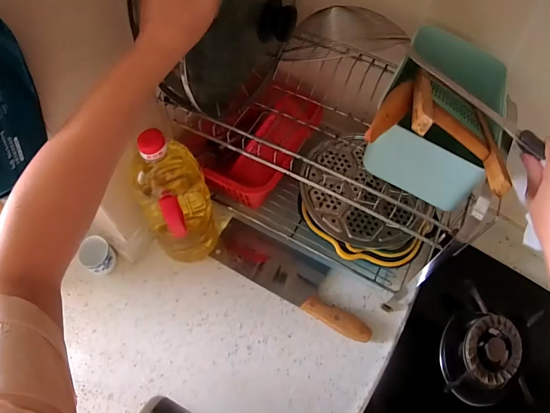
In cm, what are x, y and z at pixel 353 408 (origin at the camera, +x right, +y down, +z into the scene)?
(13.2, 32.6, 54.4)

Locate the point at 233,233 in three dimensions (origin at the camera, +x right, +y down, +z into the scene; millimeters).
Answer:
(-77, 50, 699)

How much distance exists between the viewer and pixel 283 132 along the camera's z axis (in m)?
0.58

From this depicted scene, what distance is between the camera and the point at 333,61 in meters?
0.54

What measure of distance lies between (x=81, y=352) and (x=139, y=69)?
54.2cm

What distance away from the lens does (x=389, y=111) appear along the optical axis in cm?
29.3

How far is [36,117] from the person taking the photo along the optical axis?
1.014 feet

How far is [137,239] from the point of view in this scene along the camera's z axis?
2.085 feet

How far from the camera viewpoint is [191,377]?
1.834 feet

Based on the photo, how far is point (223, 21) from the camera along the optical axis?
1.454 feet

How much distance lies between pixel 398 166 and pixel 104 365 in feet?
1.83

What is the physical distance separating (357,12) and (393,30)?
5.3 centimetres

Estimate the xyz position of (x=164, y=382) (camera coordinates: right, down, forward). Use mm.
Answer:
(-179, 287, 552)

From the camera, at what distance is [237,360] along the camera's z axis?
0.58 meters

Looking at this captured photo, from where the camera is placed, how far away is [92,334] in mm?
588

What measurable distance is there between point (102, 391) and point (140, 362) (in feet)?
0.29
